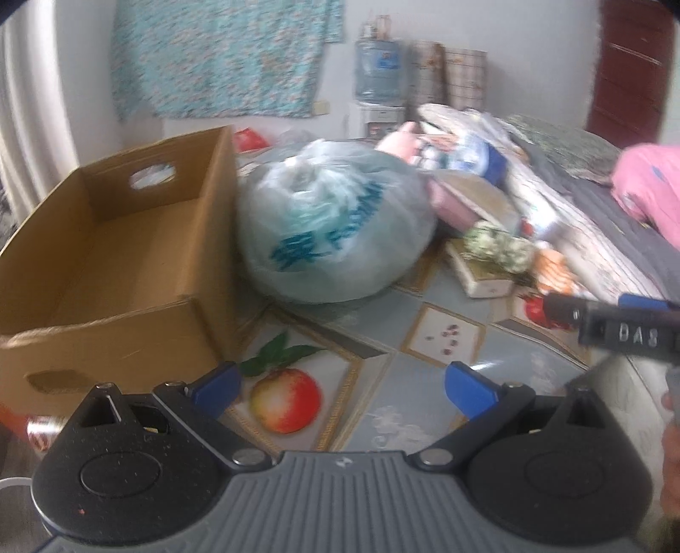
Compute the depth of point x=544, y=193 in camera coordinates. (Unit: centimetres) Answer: 39.8
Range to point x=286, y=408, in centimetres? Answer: 21.9
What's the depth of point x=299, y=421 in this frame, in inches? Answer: 8.4
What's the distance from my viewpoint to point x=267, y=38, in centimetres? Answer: 136.6
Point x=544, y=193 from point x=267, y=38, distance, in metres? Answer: 1.771
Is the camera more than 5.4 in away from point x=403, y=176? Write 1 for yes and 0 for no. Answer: 1
